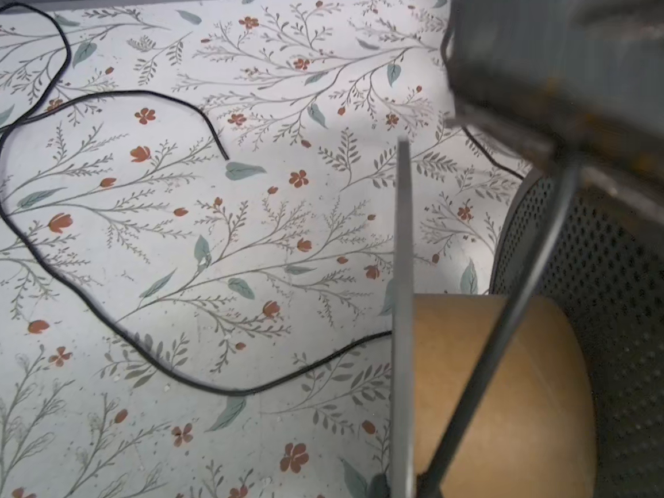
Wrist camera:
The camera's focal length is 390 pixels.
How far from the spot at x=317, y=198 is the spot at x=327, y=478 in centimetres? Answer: It comes to 19.5 cm.
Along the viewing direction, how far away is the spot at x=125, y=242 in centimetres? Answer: Looks like 31.4 cm.
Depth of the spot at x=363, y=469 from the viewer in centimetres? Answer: 23.2 cm or so.
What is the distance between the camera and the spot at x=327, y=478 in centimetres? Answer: Maybe 23.1 cm.
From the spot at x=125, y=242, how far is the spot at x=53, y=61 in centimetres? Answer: They're about 19.7 cm apart.
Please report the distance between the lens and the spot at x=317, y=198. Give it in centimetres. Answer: Maybe 32.9 cm.
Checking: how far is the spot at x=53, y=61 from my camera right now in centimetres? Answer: About 40.3 cm from the camera.
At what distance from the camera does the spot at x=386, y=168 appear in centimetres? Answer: 34.3 cm, roughly.
